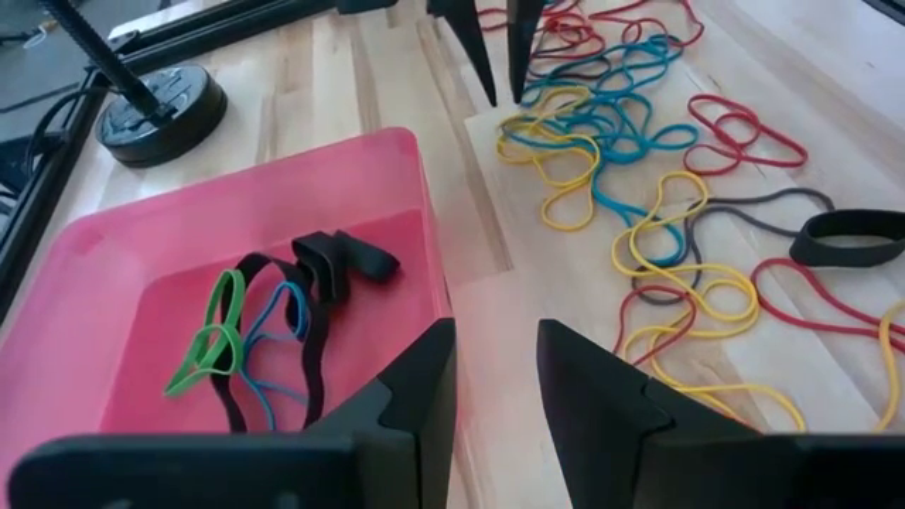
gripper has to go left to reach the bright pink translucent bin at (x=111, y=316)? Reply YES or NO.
YES.

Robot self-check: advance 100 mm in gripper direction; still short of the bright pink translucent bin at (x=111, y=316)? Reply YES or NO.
YES.

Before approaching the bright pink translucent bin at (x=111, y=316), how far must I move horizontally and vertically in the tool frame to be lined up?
Left by 256 mm, then down by 93 mm.

